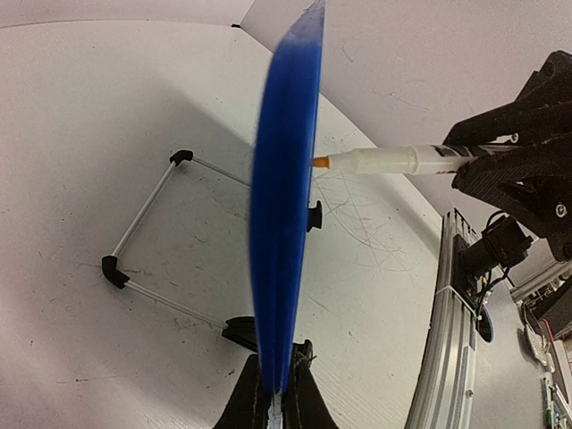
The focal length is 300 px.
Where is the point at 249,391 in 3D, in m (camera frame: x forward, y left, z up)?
(0.069, 0.007, -0.047)

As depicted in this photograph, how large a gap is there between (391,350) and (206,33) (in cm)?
66.6

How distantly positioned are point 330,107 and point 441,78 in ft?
0.898

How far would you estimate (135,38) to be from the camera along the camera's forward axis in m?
0.411

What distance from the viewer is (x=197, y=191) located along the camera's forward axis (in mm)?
291

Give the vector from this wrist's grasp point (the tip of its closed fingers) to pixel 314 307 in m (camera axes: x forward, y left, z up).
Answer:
(0.192, -0.035, -0.044)

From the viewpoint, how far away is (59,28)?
0.321 m

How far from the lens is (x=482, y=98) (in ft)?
1.791

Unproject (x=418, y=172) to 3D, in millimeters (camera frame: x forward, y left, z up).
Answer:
(93, -46, 12)

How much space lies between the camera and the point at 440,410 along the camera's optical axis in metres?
0.262

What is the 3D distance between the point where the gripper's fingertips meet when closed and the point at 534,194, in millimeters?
131

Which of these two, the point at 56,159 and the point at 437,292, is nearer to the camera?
the point at 56,159

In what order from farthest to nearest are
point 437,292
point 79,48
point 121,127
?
point 437,292 > point 79,48 > point 121,127

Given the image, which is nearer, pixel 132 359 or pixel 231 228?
pixel 132 359

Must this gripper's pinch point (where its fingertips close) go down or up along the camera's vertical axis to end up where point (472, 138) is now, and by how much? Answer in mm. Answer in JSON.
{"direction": "up", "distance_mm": 77}

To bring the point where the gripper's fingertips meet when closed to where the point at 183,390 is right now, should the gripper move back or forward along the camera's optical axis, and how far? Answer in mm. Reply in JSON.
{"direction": "forward", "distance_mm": 80}

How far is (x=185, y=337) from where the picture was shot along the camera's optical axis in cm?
19.9

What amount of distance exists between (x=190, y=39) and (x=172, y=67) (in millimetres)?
152

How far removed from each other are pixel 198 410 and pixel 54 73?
381 mm

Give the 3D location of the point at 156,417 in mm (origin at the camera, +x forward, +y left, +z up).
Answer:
(152, 77, -133)

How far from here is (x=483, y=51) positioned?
507mm

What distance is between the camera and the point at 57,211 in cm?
19.5

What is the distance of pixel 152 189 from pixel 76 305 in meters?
0.129

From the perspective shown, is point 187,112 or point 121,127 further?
point 187,112

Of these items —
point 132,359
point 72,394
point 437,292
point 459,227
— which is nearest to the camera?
point 72,394

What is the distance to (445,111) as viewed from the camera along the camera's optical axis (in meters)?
0.599

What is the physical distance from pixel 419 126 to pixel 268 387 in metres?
0.702
